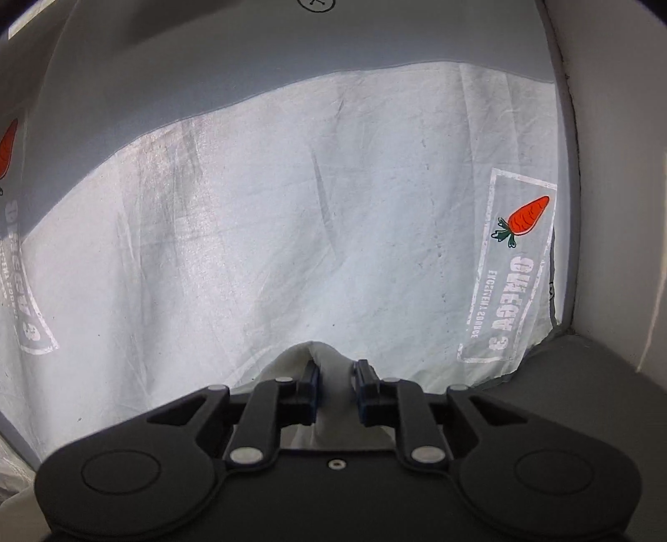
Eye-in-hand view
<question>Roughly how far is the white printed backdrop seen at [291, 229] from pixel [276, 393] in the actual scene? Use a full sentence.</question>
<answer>Pixel [276, 393] lies at a distance from the white printed backdrop seen at [291, 229] of about 17.2 cm.</answer>
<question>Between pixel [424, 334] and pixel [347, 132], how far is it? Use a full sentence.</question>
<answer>As the crow flies, pixel [347, 132] to pixel [424, 334] is 21.1 cm.</answer>
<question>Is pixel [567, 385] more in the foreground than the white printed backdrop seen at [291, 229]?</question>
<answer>no</answer>
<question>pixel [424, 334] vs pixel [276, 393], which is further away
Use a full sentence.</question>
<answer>Looking at pixel [424, 334] and pixel [276, 393], the one further back is pixel [424, 334].</answer>
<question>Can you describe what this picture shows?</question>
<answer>A black two-fingered gripper is in front of a large white plastic-looking sheet printed with orange carrots and backwards lettering, with a grey surface at the right.</answer>
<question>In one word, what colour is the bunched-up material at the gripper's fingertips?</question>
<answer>White</answer>
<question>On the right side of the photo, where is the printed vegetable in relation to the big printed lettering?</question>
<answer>Above the lettering</answer>
